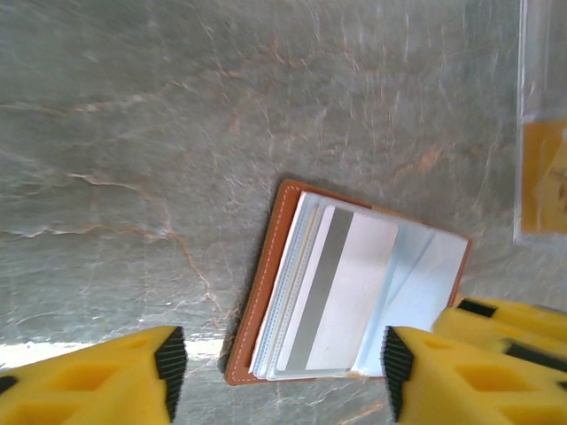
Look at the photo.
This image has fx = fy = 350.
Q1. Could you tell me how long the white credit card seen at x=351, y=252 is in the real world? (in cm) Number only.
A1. 9

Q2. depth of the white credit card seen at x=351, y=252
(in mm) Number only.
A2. 183

